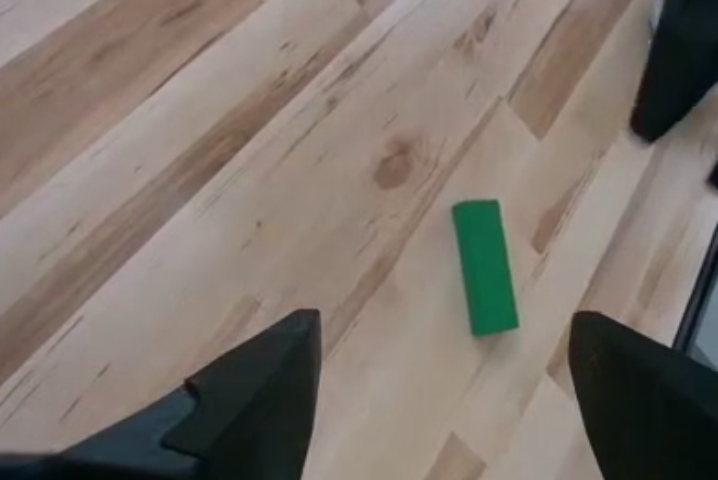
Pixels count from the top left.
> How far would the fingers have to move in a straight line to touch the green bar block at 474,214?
Roughly 23.8 centimeters.
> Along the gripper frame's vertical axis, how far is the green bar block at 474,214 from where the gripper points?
5.0 centimeters down.
